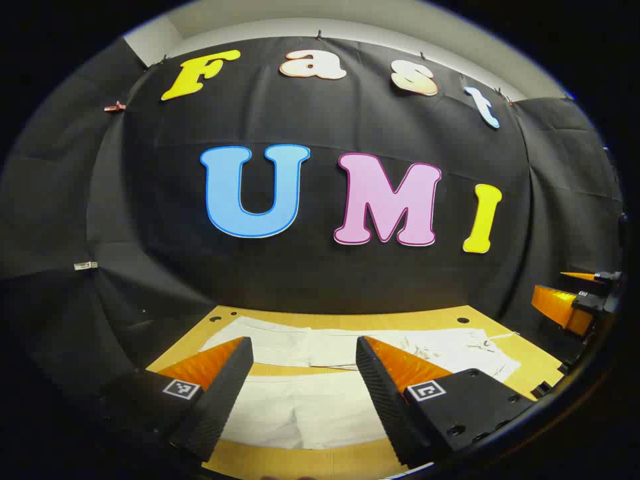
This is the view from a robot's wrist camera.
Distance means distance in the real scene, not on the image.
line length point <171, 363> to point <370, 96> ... 99.7 cm
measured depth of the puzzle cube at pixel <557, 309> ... no puzzle cube visible
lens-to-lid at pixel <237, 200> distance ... no lid in view
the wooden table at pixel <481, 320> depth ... 55.5 cm
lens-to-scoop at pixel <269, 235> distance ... no scoop visible
